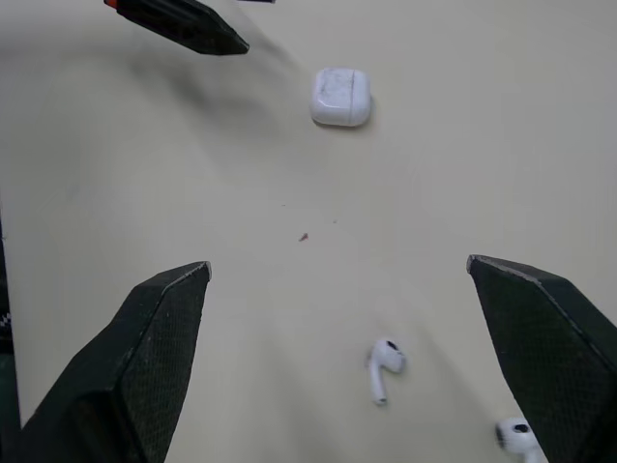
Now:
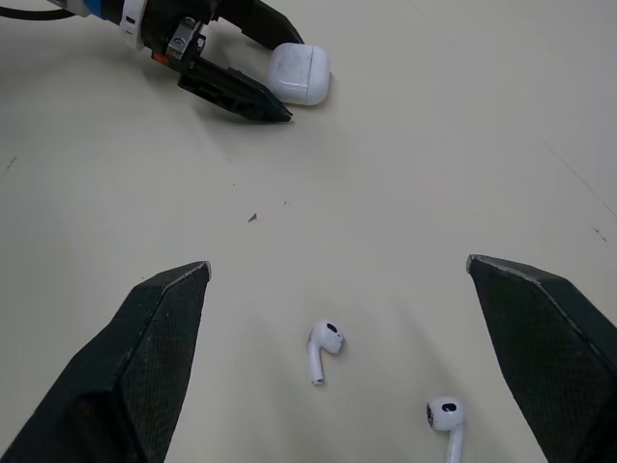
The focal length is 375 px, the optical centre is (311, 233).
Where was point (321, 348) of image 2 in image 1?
[382, 367]
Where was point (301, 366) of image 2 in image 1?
[362, 385]
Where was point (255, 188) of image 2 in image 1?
[305, 208]
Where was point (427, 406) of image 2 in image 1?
[496, 427]
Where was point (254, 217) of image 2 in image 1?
[305, 236]
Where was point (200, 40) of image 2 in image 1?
moved
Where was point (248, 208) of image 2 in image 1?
[296, 228]
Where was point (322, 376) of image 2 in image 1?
[384, 395]
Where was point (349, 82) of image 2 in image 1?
[389, 103]
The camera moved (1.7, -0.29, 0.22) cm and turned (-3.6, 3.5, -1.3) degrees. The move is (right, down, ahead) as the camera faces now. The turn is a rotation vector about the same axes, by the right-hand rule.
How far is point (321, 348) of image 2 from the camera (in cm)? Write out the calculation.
In image 1: (382, 367)
Lens distortion: small
Without the rotation = (382, 367) rotated by (3.6, -3.5, 1.3) degrees = (355, 341)
Disparity in x = 355 − 321 = 34 px
Pixels from centre = 355 − 311 = 44 px
Depth = (focal length × move right − pixels from centre × move ahead) ÷ disparity = (375 × 1.7 − 44 × 0.22) ÷ 34 = (637.5 − 9.68) ÷ 34 = 627.82 ÷ 34 = 18.5 cm
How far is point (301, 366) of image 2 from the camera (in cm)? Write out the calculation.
In image 1: (362, 385)
Lens distortion: small
Without the rotation = (362, 385) rotated by (3.6, -3.5, 1.3) degrees = (335, 358)
Disparity in x = 335 − 301 = 34 px
Pixels from centre = 335 − 311 = 24 px
Depth = (focal length × move right − pixels from centre × move ahead) ÷ disparity = (375 × 1.7 − 24 × 0.22) ÷ 34 = (637.5 − 5.28) ÷ 34 = 632.22 ÷ 34 = 18.6 cm
